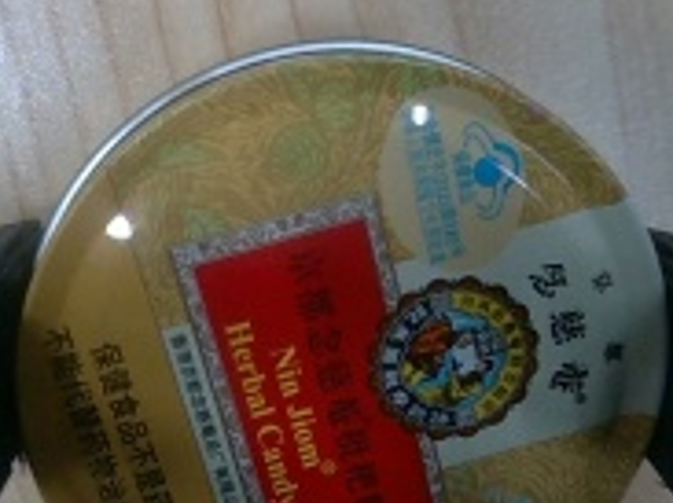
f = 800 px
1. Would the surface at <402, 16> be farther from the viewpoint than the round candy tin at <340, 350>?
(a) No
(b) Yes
(b) Yes
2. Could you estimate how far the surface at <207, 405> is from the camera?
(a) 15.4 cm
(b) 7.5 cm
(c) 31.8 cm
(b) 7.5 cm
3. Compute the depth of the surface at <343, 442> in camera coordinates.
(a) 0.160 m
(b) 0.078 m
(b) 0.078 m
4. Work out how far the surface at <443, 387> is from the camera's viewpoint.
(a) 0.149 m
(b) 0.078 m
(b) 0.078 m
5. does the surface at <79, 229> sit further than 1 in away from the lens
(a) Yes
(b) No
(a) Yes
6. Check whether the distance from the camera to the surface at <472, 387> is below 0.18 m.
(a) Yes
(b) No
(a) Yes
